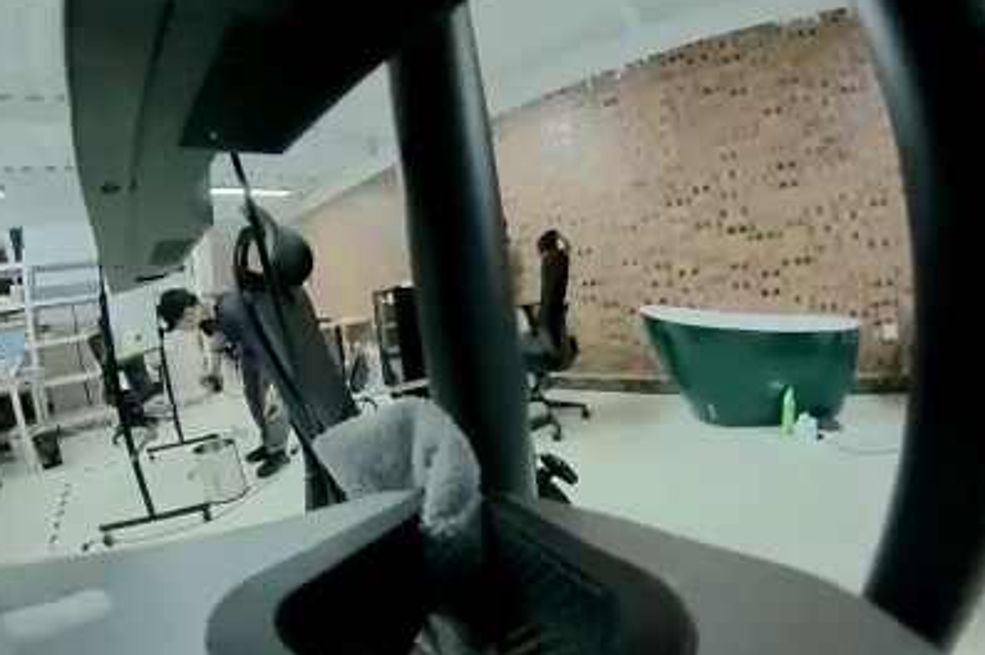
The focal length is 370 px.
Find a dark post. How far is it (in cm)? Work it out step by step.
Location: (437, 88)
Endpoints: (413, 260), (504, 248)
Span in the image = sqrt((504 - 413)^2 + (260 - 248)^2) = 92 px
True span: about 4.3 cm
Distance = focal length * true span / span in the image = 370 * 4.3 / 92 = 17.3 cm
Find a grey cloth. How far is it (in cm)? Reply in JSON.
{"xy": [408, 445], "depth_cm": 11.1}
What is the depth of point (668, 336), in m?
2.029
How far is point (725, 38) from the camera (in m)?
1.996
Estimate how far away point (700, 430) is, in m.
1.922
